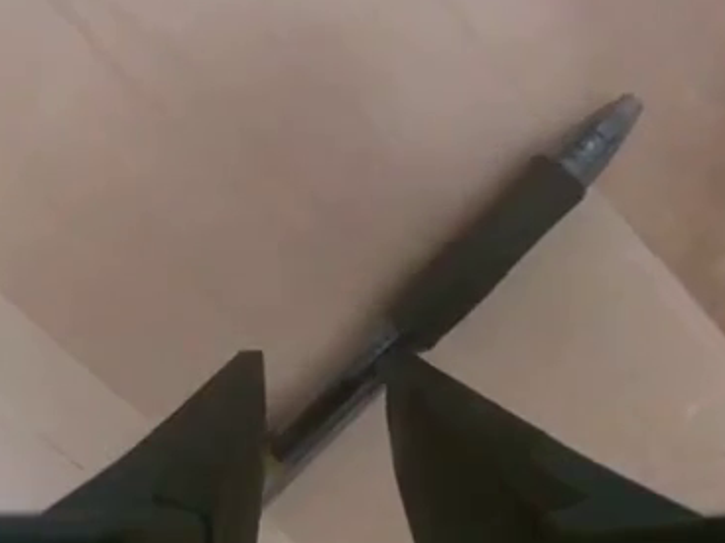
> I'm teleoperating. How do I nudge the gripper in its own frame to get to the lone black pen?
2.4 cm to the right, 1.4 cm up, 1.3 cm forward
